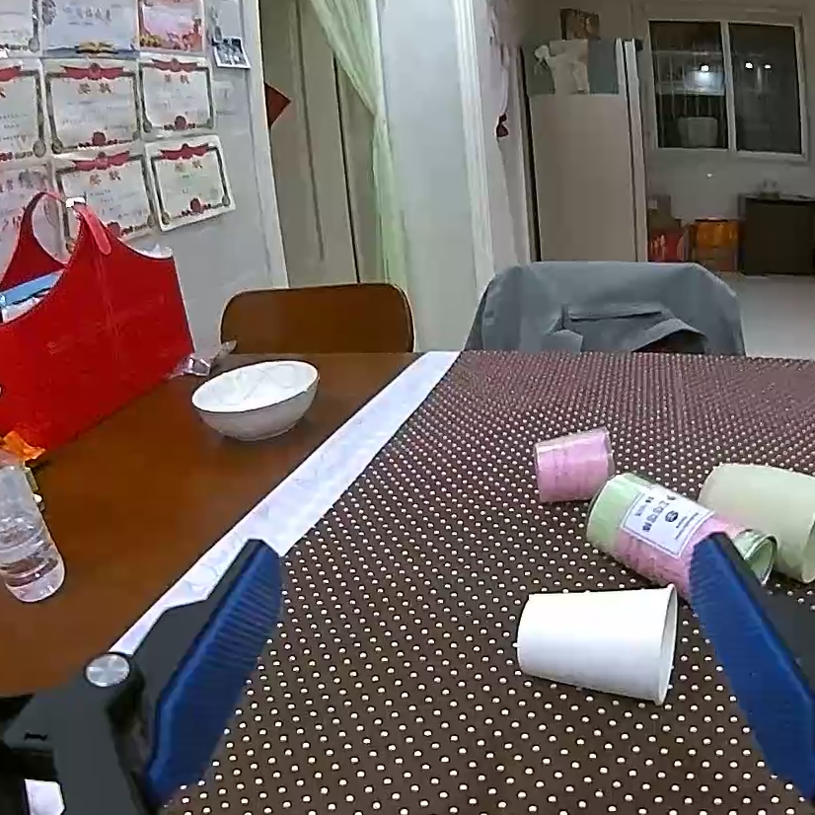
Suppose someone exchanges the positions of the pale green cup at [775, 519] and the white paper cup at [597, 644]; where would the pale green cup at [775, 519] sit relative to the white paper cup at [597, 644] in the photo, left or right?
left
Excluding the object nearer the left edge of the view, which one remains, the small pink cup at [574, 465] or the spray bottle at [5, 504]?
the small pink cup
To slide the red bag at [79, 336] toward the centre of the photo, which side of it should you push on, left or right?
left
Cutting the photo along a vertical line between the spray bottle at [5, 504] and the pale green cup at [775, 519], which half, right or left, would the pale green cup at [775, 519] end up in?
right
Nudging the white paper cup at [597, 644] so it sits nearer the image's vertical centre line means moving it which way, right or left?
left
